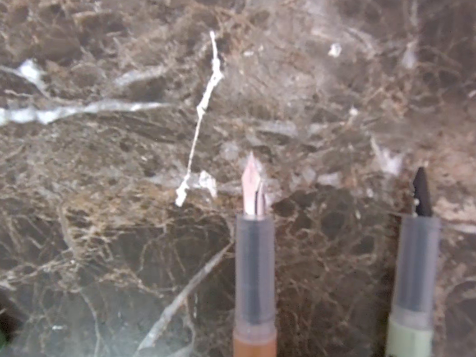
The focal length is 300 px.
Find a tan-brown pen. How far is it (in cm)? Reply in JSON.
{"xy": [254, 345], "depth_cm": 7.8}
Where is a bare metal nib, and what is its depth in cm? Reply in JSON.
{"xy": [251, 178], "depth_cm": 9.8}
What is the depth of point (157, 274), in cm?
10.2
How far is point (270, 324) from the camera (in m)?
0.080
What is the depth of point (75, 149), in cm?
10.4
